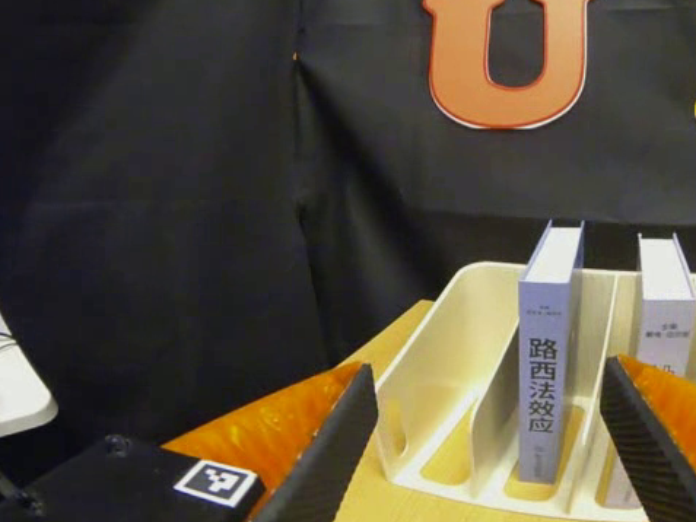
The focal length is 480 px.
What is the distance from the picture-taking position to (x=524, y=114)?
61.2cm

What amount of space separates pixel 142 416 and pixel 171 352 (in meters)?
0.15

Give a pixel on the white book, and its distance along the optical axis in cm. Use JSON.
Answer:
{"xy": [666, 304], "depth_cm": 20.0}

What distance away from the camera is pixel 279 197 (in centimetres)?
83.2

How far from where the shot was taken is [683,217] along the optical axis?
0.52 m

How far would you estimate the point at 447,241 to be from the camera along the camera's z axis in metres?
0.75

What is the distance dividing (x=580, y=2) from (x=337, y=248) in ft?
2.04

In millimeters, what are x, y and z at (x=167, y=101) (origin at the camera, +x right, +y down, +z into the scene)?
(-310, -266, 683)

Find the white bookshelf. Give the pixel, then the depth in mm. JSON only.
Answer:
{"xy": [473, 369], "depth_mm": 489}

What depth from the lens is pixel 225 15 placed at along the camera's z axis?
0.70 metres

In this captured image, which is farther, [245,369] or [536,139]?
[245,369]

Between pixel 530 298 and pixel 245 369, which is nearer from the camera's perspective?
pixel 530 298

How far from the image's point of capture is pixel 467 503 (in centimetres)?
34.5

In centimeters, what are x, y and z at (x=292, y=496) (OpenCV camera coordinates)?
(-1.6, 5.7, 8.8)

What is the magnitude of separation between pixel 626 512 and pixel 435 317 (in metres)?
0.27

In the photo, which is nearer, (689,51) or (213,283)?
(689,51)

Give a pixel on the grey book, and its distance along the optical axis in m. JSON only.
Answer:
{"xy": [549, 355], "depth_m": 0.274}

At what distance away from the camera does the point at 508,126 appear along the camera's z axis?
632mm

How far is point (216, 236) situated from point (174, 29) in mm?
393

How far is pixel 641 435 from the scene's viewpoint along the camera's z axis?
9.7 cm
